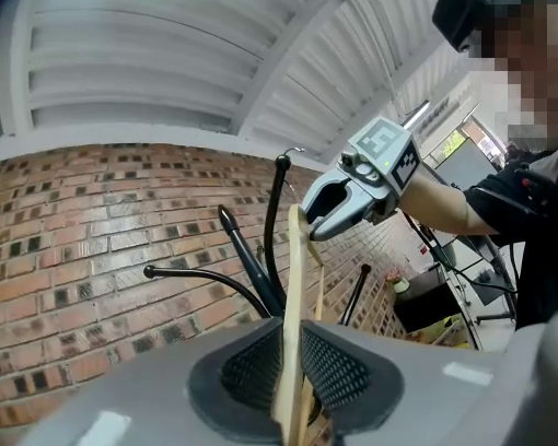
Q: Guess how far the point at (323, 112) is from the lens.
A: About 167 centimetres.
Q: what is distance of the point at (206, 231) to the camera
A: About 58 centimetres.
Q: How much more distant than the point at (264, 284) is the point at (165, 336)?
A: Looks like 6 centimetres.
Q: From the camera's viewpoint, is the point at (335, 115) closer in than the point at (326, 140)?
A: yes
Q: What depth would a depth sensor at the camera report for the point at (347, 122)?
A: Depth: 200 centimetres.
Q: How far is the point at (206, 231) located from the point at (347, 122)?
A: Roughly 234 centimetres in a straight line.
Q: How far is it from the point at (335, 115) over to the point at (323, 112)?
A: It's about 23 centimetres.
